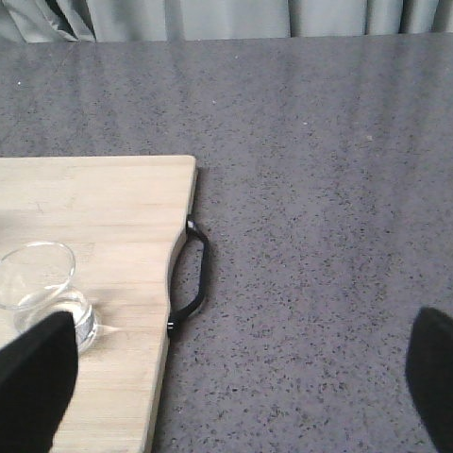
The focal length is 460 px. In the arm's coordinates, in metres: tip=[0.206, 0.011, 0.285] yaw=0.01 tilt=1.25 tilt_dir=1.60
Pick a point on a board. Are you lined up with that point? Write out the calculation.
Board: pixel (118, 209)
Spot straight below the gripper: below the picture
Gap right in the picture ≈ -0.120 m
Gap up in the picture ≈ 0.238 m
Picture right, in the arm's axes = (cos(yaw), sin(yaw)) = (cos(0.01), sin(0.01)) = (1.000, 0.010)
Picture up, in the arm's axes = (-sin(yaw), cos(yaw)) = (-0.010, 1.000)
Move = gap right × picture right + gap up × picture up = -0.120 × (1.000, 0.010) + 0.238 × (-0.010, 1.000) = (-0.122, 0.237) m
New position = tip + move = (0.206, 0.011) + (-0.122, 0.237) = (0.084, 0.248) m
Length of the move = √((-0.122)² + 0.237²) = 0.267 m
Lined up (within 0.02 m)? 0.267 ≥ 0.02, so no
